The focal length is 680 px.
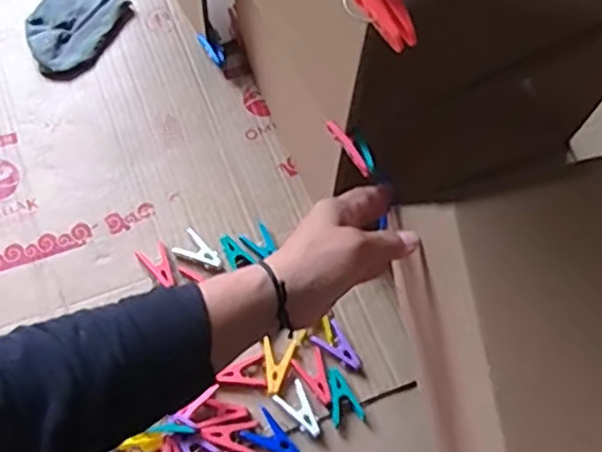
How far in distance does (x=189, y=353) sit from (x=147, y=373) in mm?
28

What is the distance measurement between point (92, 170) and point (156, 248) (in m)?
0.115

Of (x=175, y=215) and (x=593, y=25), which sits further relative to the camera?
(x=175, y=215)

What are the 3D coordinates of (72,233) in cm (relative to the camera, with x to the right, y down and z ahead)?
(-23.4, 0.8, 68.6)

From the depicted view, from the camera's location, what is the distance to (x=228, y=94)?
765 millimetres

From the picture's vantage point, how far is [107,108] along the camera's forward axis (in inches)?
29.20

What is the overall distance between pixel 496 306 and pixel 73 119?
509 millimetres

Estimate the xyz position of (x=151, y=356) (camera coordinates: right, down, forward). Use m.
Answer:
(-0.087, 0.076, 0.396)

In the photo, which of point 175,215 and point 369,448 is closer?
point 369,448

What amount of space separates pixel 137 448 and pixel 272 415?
125 mm

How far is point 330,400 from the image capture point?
0.633 meters

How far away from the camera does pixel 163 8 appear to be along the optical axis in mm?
795

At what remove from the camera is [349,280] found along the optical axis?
1.483 feet

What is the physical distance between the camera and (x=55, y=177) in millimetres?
710

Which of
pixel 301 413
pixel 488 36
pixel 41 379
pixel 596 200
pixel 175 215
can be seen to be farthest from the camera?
pixel 175 215

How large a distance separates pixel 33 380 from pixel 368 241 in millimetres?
219

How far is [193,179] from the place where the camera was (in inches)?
28.35

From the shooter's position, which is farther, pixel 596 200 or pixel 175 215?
pixel 175 215

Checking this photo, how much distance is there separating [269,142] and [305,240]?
312 millimetres

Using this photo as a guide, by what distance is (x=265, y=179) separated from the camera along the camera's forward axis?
0.724 metres

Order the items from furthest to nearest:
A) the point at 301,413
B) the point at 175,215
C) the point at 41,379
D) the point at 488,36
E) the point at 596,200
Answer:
the point at 175,215, the point at 301,413, the point at 488,36, the point at 596,200, the point at 41,379

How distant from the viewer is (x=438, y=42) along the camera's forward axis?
50.7cm

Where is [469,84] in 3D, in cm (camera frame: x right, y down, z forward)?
(13.4, -11.3, 55.1)
